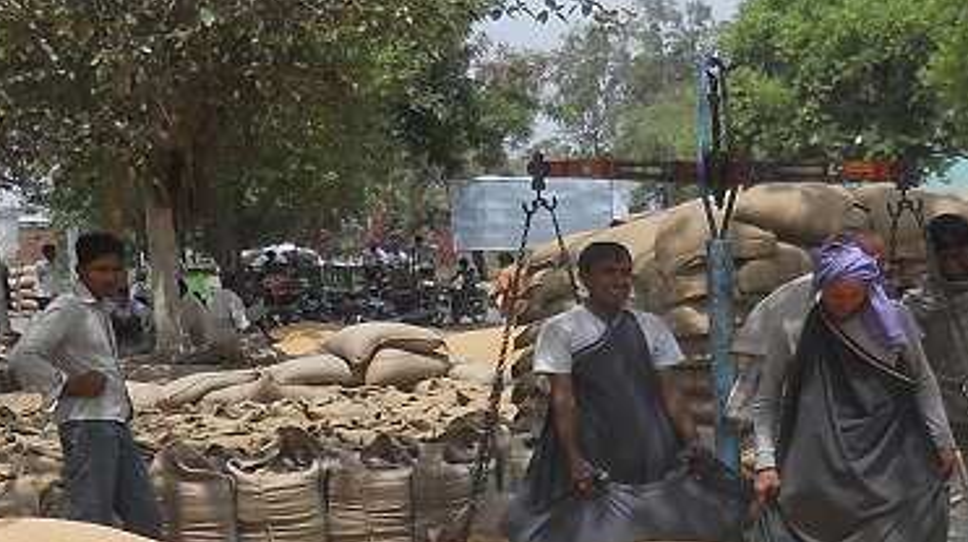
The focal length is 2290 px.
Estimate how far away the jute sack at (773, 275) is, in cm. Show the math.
Edge pixels: (736, 286), (811, 250)
Real size ≈ 31.5 cm
Size in the image = √((811 - 736)² + (286 - 250)²) = 83 px
Distance from the camera = focal length × real size / size in the image = 2290 × 31.5 / 83 = 869.1 cm
